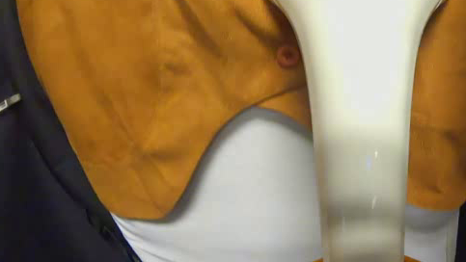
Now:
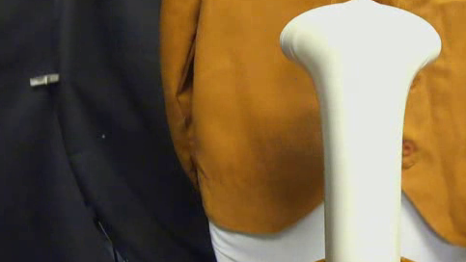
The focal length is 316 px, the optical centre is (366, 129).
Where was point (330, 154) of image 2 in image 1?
moved
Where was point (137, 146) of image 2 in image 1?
hidden
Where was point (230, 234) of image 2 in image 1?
[131, 223]
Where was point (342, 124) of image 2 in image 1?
moved
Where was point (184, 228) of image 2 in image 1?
hidden
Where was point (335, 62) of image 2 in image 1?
moved
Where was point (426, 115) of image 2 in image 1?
hidden
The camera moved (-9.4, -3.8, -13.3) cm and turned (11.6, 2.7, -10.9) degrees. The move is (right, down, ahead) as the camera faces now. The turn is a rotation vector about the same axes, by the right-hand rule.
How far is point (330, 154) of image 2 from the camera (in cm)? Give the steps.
Match in image 1: it moved, so can't triangulate
Depth ≈ 12.7 cm
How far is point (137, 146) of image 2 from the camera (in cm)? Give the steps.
Match in image 1: hidden, so can't triangulate
Depth ≈ 72.0 cm
